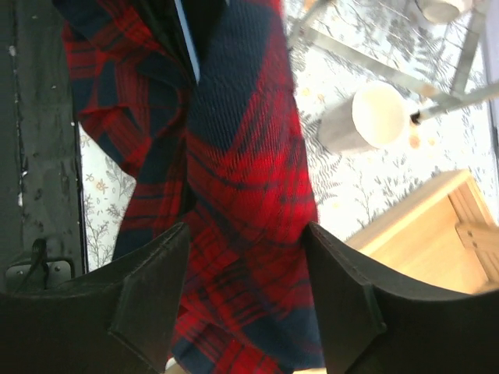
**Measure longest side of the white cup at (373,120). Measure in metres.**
0.117

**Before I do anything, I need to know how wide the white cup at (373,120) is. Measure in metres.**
0.073

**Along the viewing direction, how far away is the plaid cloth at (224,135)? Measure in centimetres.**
11.8

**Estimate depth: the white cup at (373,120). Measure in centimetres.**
37.7

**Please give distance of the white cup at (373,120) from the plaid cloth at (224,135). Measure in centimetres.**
31.2

